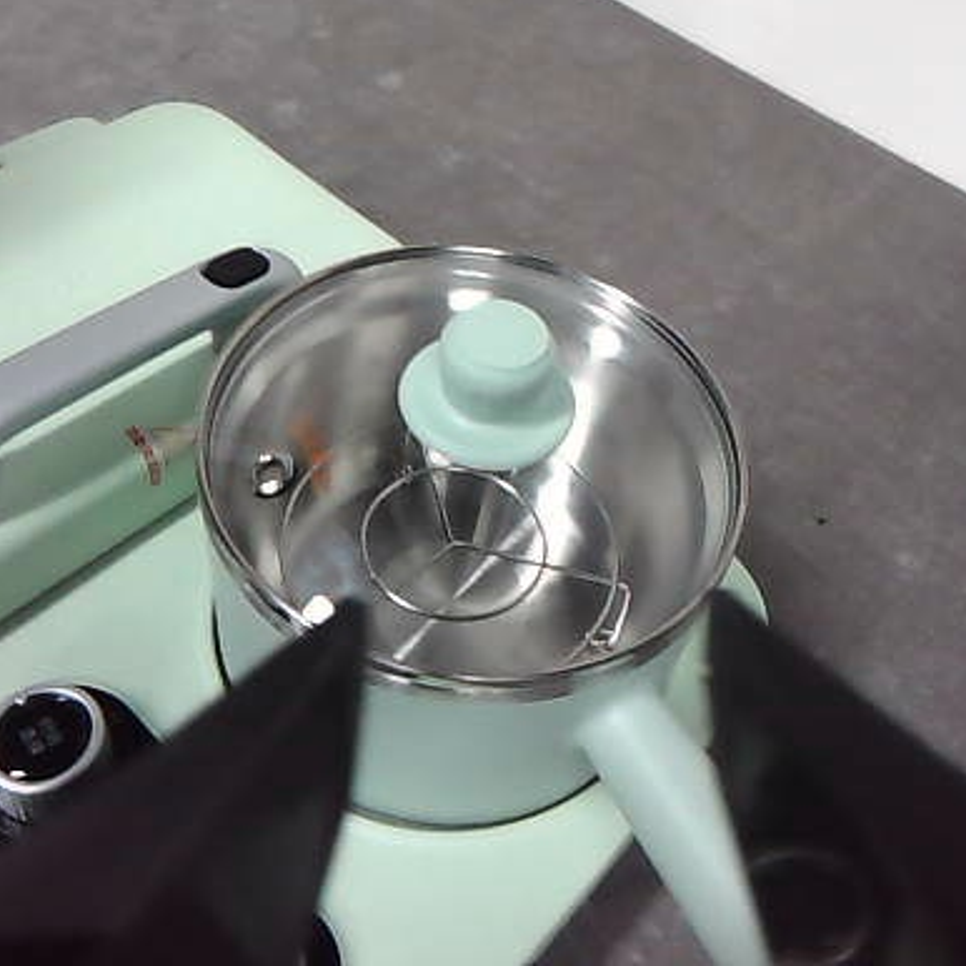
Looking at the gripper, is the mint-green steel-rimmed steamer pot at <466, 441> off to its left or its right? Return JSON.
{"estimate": "left"}

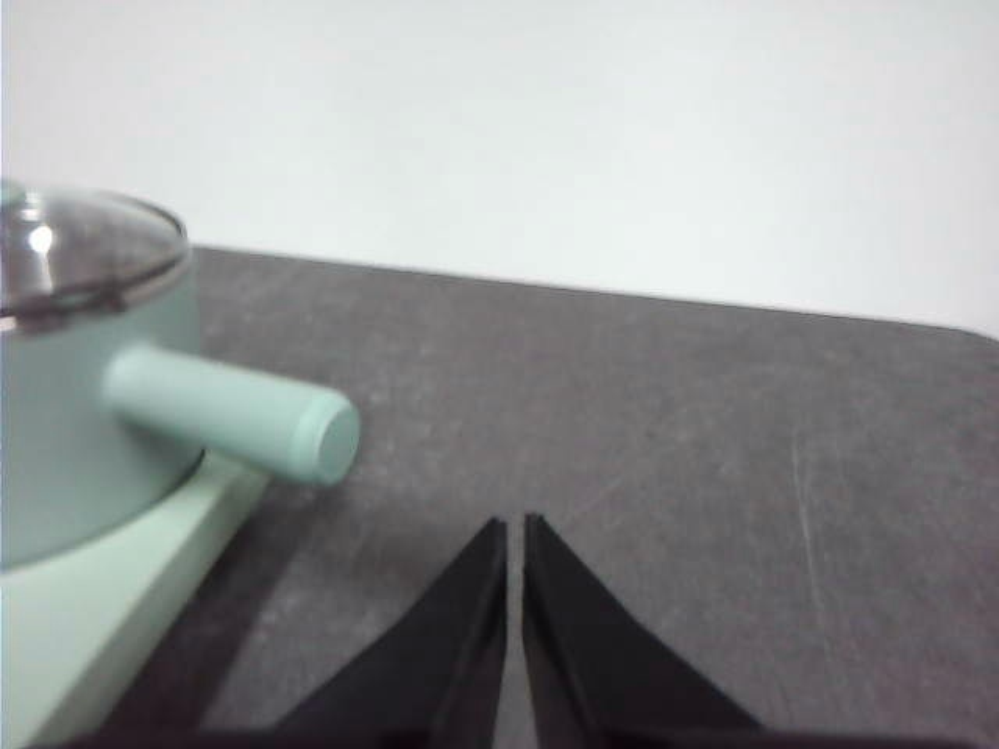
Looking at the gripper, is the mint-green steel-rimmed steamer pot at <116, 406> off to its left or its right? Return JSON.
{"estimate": "left"}

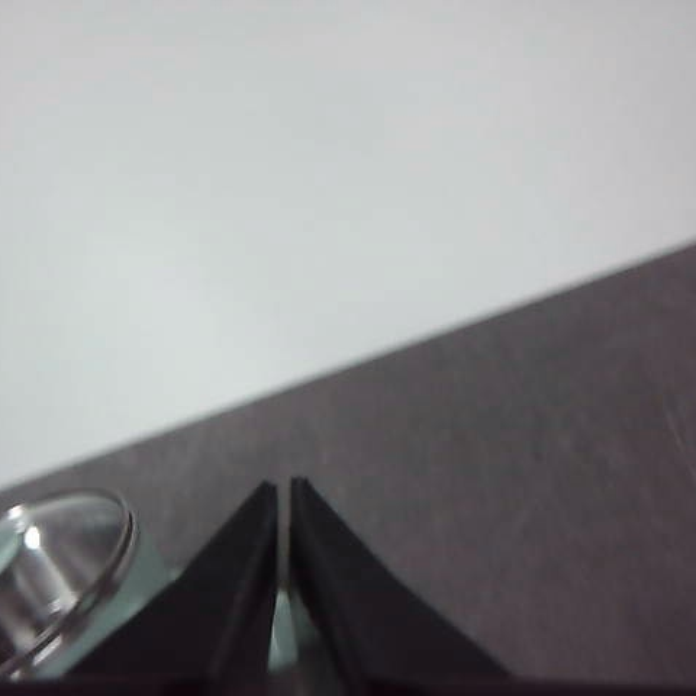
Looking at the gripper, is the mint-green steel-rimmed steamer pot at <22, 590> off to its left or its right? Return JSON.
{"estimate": "left"}

